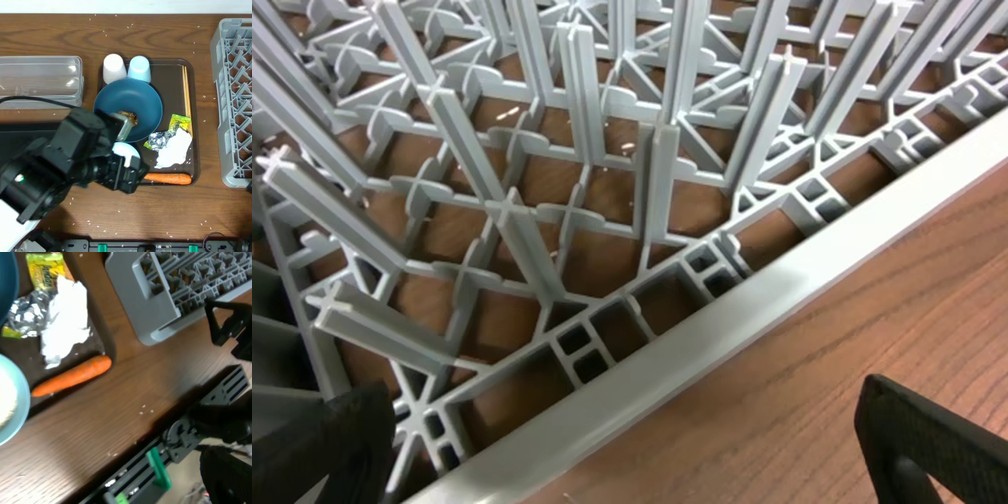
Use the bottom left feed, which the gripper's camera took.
Can you tell whether the napkin at x=62, y=318 is broader than 13 cm? Yes or no? no
What distance separates the napkin at x=62, y=318 from the camera? 32.7 cm
Let me know the length of the carrot at x=73, y=376. 13.1 cm
open gripper how much for the carrot at x=73, y=376? 2.5 cm
